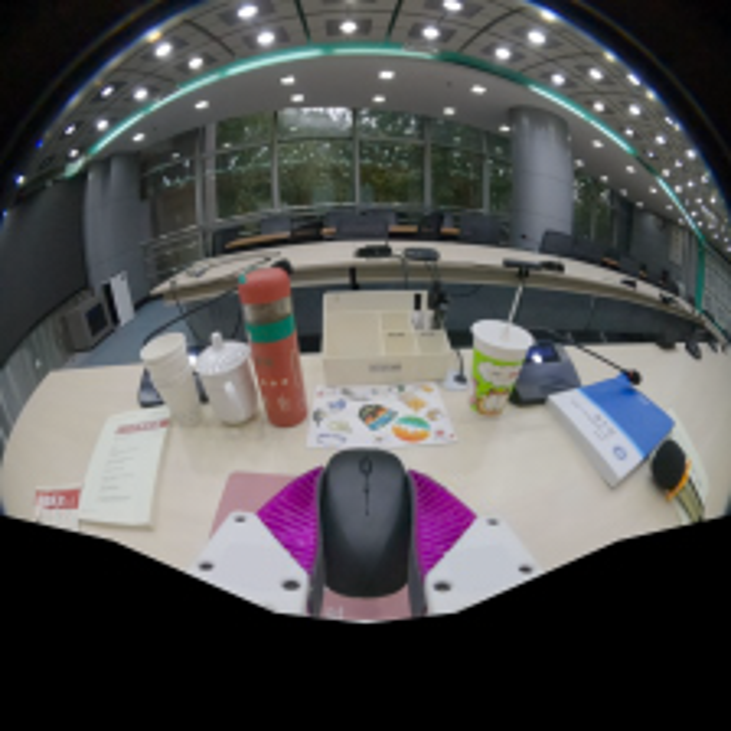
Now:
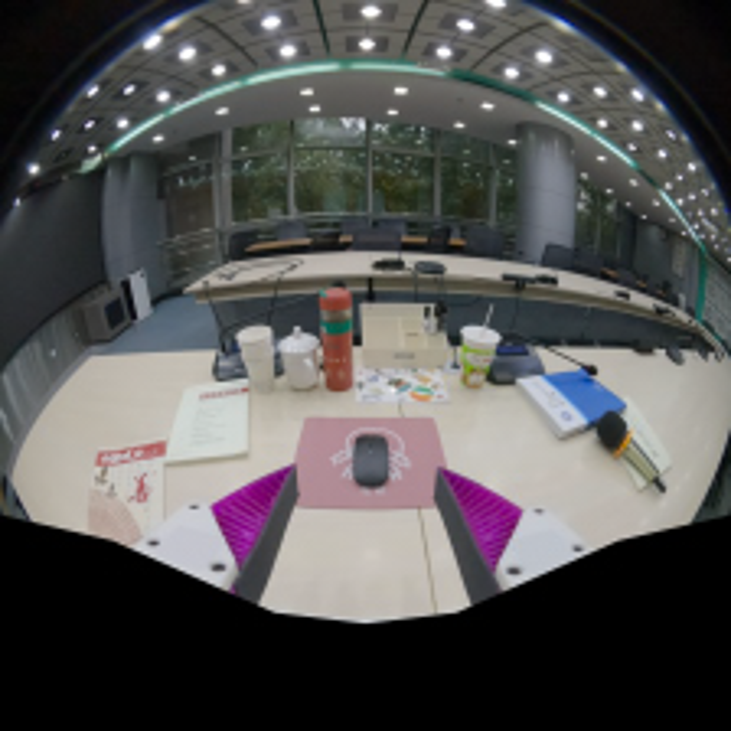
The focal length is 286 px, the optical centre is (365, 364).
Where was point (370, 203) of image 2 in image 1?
[357, 193]
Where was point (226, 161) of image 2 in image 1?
[210, 157]
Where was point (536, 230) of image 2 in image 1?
[533, 216]
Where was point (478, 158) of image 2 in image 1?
[469, 145]
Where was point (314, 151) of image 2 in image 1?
[300, 144]
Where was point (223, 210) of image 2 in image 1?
[207, 207]
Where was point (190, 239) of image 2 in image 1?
[171, 239]
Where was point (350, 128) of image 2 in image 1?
[338, 122]
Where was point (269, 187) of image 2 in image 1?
[257, 184]
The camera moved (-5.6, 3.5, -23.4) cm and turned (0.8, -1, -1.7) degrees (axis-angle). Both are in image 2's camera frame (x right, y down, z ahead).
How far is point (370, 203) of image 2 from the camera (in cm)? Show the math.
In image 1: (357, 193)
Lens distortion: too large to triangulate
Depth ≈ 461.9 cm
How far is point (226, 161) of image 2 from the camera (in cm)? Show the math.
In image 1: (210, 157)
Lens distortion: too large to triangulate
Depth ≈ 362.2 cm
